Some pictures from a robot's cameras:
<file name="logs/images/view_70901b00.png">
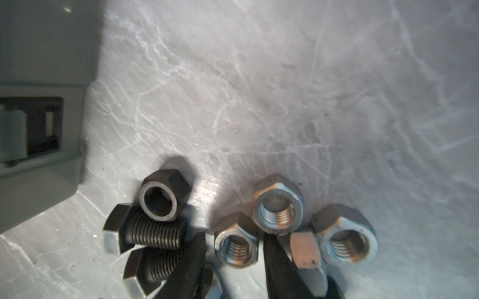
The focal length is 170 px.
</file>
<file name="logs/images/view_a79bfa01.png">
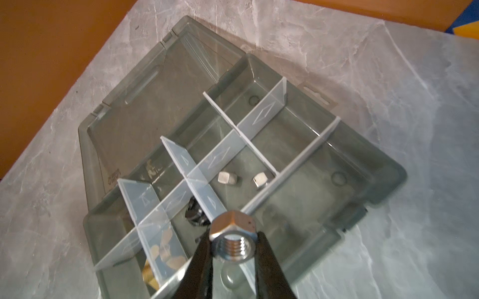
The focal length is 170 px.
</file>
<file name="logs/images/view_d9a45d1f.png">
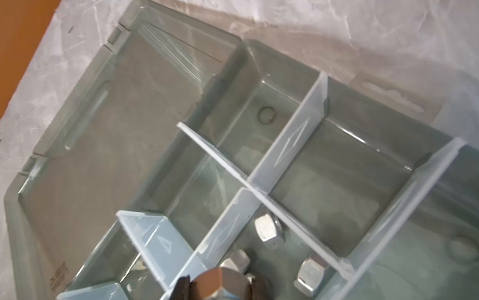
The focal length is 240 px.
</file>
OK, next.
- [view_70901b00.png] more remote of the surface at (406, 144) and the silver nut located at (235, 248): silver nut located at (235, 248)
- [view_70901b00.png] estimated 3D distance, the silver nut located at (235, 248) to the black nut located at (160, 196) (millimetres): 52
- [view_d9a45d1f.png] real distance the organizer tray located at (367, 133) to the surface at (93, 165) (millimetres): 271
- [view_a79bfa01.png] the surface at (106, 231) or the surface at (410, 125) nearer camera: surface at (410, 125)
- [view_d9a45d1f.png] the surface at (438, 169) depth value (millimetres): 106
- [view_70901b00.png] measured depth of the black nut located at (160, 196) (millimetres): 99
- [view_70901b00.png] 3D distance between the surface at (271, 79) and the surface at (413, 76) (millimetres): 56
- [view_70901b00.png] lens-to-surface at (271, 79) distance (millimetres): 78
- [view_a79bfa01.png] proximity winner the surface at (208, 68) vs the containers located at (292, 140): containers located at (292, 140)
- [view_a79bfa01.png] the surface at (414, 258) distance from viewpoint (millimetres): 151
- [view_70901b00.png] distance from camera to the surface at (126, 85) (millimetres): 92
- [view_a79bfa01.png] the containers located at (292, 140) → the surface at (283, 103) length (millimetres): 45
